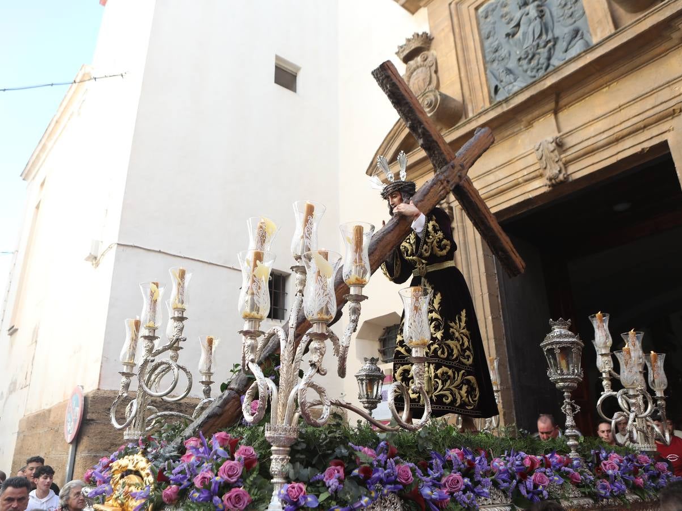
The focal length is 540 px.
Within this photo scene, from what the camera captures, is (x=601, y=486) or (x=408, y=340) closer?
(x=408, y=340)

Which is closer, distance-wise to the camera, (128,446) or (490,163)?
(128,446)

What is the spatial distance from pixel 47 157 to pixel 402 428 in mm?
11846

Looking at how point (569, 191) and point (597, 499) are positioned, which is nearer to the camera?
point (597, 499)

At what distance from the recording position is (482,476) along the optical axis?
2191 mm

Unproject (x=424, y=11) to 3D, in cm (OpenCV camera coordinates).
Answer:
(124, -361, 805)

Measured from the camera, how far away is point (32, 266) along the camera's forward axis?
1048cm

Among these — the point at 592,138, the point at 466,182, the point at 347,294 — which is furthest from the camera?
the point at 592,138

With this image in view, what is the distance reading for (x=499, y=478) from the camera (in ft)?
7.38

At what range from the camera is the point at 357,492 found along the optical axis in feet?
5.34

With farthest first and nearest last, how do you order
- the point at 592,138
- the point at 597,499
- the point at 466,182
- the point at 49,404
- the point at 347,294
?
the point at 49,404 > the point at 592,138 > the point at 466,182 > the point at 597,499 > the point at 347,294

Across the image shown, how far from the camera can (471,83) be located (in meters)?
6.68

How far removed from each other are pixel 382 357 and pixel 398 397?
4699mm

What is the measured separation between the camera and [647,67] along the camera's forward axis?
16.5 ft

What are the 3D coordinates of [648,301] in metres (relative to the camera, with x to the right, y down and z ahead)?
(5.53, 0.83, 9.81)

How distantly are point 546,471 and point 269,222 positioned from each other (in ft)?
5.49

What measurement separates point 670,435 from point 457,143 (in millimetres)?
3862

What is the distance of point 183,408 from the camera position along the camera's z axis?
6.22 metres

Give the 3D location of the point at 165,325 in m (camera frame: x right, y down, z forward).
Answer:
(-2.07, 0.82, 6.39)

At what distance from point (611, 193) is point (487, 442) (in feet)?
19.1

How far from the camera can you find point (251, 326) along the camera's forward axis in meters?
1.88

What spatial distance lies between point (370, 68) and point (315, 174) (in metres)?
2.06

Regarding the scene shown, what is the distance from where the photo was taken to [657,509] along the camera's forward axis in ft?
9.55
